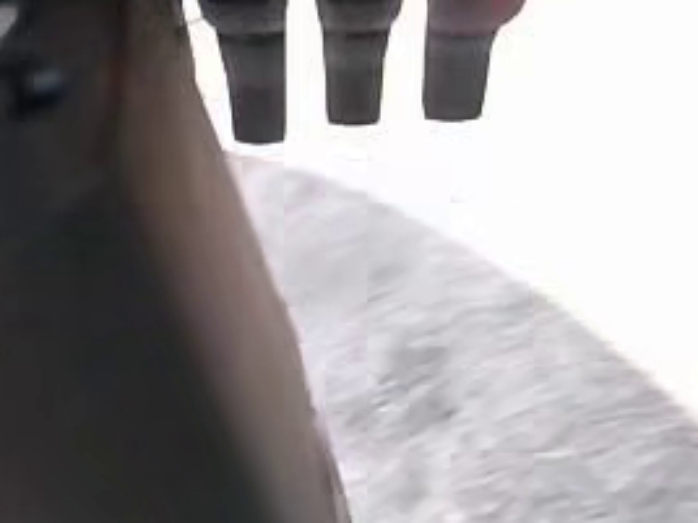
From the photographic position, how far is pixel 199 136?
0.061m

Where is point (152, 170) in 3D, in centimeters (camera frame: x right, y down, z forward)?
(-1.4, -0.7, 5.5)

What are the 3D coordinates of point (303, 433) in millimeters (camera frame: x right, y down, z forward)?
(-4, 16, 77)

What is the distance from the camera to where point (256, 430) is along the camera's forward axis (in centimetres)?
6.7

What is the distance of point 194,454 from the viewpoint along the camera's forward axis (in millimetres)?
63

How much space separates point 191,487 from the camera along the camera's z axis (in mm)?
64

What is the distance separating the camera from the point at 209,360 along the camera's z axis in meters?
0.062

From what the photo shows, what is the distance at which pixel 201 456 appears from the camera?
6.4cm

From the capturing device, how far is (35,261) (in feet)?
0.166

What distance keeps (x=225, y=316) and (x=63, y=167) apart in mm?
19

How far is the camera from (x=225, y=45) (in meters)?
0.127

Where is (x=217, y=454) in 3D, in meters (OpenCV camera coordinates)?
(-0.011, 0.015, 0.065)

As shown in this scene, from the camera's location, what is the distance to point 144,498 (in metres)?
0.063
